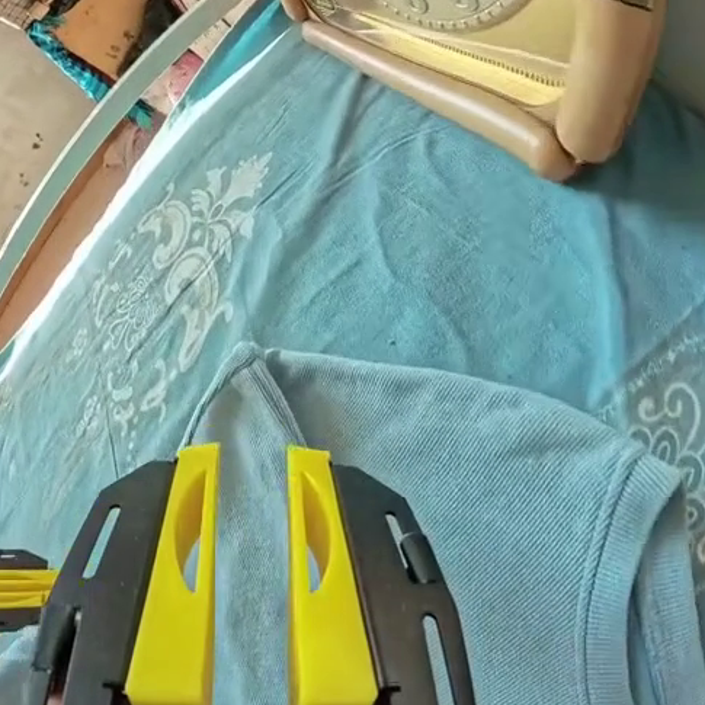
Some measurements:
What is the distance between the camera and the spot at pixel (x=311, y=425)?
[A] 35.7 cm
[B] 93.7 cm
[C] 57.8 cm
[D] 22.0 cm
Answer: [A]
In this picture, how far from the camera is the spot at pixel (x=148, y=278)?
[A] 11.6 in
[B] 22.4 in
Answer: [B]
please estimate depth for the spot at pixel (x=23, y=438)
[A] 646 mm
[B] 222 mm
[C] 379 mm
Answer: [A]
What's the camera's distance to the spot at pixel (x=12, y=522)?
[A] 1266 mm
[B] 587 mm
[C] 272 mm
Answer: [B]
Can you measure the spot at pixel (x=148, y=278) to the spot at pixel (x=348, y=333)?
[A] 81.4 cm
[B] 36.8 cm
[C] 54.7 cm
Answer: [B]
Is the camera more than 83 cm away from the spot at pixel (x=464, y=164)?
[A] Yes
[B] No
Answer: [B]
